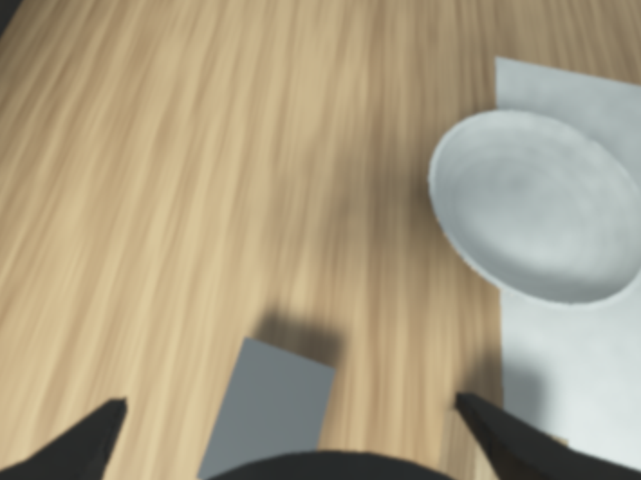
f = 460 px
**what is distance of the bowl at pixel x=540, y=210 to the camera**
Somewhere near 29.2 cm.

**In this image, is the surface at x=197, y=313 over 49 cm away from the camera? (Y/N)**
N.

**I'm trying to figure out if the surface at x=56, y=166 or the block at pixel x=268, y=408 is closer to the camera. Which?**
Closer: the block at pixel x=268, y=408

